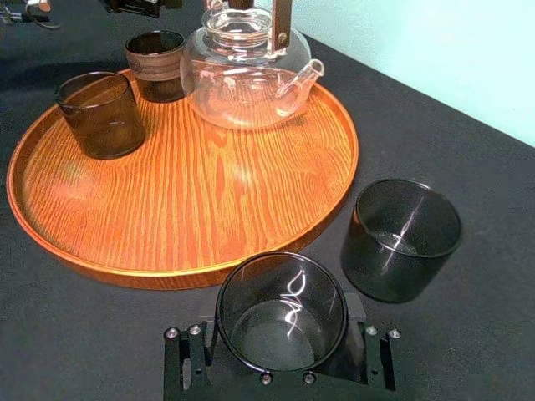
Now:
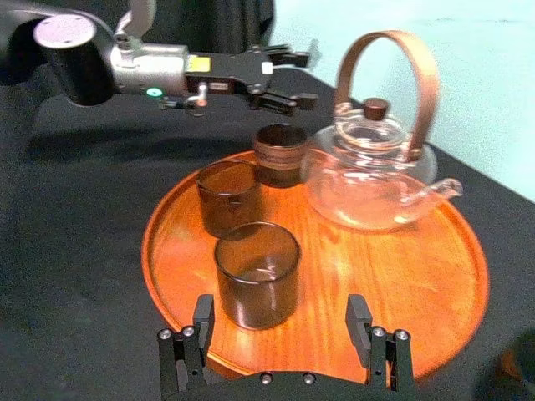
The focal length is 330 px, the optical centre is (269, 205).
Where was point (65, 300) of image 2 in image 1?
out of view
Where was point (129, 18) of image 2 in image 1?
out of view
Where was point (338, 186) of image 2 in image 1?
[217, 87]
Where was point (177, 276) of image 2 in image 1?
[54, 202]
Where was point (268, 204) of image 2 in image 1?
[153, 119]
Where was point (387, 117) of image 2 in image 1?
[256, 7]
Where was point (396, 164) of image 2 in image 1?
[268, 54]
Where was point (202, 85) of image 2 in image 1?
out of view
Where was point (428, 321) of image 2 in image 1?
[307, 200]
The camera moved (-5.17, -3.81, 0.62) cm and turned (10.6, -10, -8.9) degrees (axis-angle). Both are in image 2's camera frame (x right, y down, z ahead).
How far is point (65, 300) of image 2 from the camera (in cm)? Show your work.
Same point in image 1: out of view, so can't triangulate
Depth ≈ 28.8 cm
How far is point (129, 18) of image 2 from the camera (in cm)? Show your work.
Same point in image 1: out of view, so can't triangulate
Depth ≈ 32.2 cm
